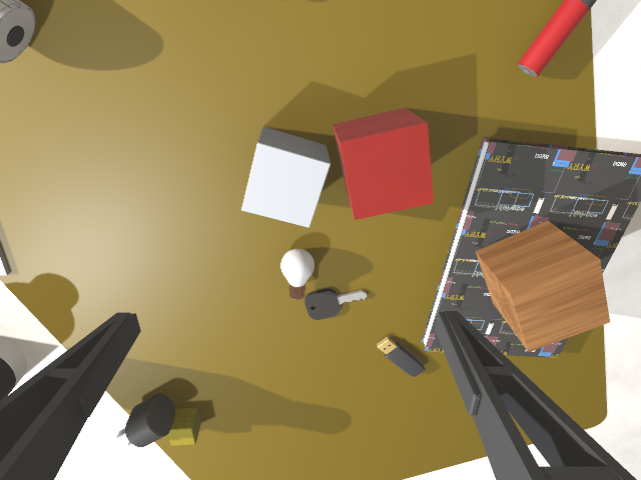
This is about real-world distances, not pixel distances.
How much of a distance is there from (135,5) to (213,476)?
1.396ft

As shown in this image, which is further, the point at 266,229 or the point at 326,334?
the point at 326,334

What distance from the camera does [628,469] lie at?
1.460 ft

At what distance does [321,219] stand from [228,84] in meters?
0.10

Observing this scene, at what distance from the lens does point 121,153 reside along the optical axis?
247 millimetres

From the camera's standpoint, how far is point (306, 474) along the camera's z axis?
16.39 inches

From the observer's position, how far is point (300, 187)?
8.68 inches

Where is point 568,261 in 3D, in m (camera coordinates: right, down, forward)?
(0.150, 0.013, 0.236)

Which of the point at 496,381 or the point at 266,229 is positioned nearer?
the point at 496,381

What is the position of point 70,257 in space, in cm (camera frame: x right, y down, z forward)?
(-18.0, 1.3, 28.0)

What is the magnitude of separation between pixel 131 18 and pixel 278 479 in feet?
1.43

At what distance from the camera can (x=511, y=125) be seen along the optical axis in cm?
25.2

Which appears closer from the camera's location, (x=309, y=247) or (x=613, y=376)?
(x=309, y=247)

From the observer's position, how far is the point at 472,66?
0.23m

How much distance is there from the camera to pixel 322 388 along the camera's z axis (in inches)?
14.02

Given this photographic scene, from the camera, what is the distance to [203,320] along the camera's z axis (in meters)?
0.31

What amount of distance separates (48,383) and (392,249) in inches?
9.05

